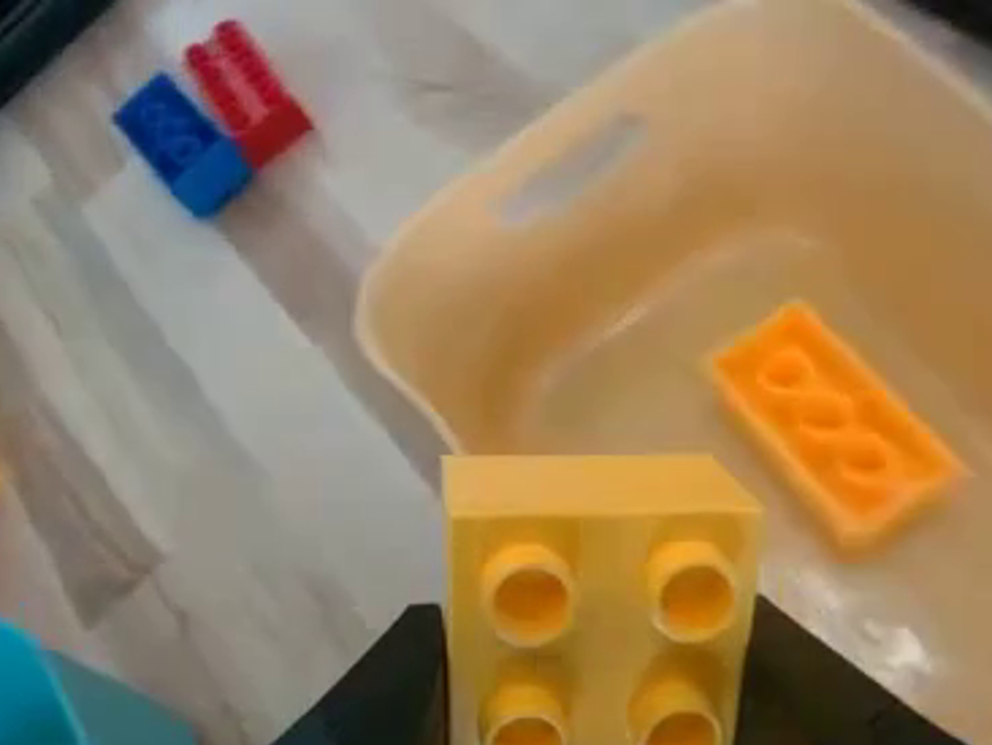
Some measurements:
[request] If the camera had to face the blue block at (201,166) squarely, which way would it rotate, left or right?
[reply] Left.
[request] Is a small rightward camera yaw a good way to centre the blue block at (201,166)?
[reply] No.
